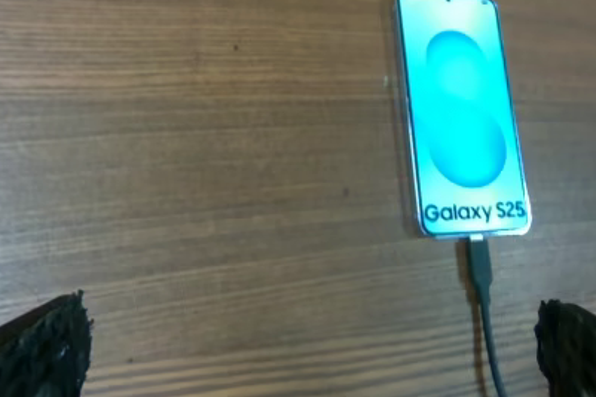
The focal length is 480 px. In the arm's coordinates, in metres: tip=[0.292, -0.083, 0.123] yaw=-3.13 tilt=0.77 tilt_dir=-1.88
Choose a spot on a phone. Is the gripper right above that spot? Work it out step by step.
Phone: at (473, 202)
Going straight down, the gripper lands at: (233, 301)
Gap right in the image: about 0.128 m
Gap up in the image: about 0.053 m
Image right, in the arm's axes = (cos(yaw), sin(yaw)) = (cos(-3.13), sin(-3.13)) = (-1.000, -0.012)
Image up, in the arm's axes = (-sin(yaw), cos(yaw)) = (0.012, -1.000)
Move = gap right * image right + gap up * image up = 0.128 * (-1.000, -0.012) + 0.053 * (0.012, -1.000) = (-0.127, -0.055) m
Target = tip + move = (0.292, -0.083) + (-0.127, -0.055) = (0.165, -0.138) m
Length of the move = sqrt((-0.127)^2 + (-0.055)^2) = 0.138 m
Lined up (within 0.02 m)? 0.138 >= 0.02, so no
